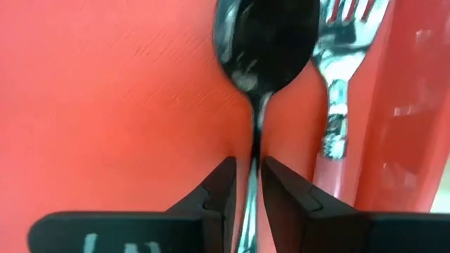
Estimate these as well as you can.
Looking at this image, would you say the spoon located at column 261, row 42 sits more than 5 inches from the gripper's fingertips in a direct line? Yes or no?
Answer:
no
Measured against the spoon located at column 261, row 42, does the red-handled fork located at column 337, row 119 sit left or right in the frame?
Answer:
right
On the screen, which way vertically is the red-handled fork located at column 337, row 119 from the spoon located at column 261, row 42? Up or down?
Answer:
down
